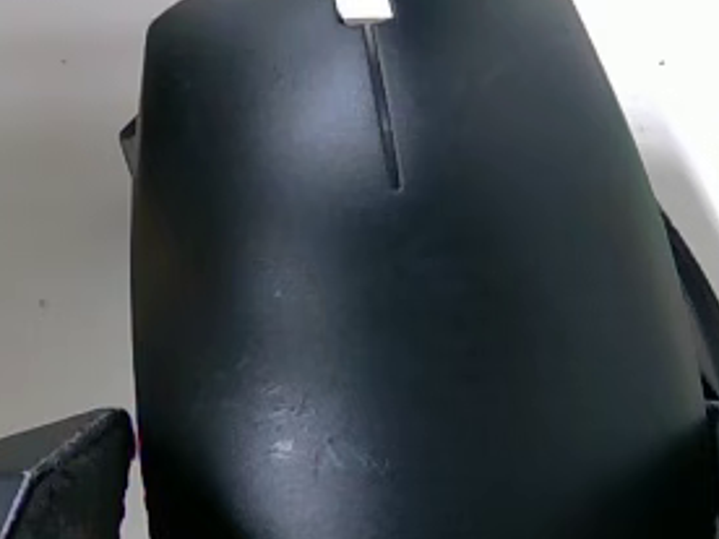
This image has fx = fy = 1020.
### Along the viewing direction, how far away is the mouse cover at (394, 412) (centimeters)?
9.6cm.

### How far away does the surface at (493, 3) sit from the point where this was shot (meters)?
0.131m.

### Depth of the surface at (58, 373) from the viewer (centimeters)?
13.1cm.

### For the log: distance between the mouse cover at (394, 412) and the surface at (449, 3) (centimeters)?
5.7cm.

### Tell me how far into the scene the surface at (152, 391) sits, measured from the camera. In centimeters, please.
10.9cm.

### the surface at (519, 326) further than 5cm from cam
Yes.

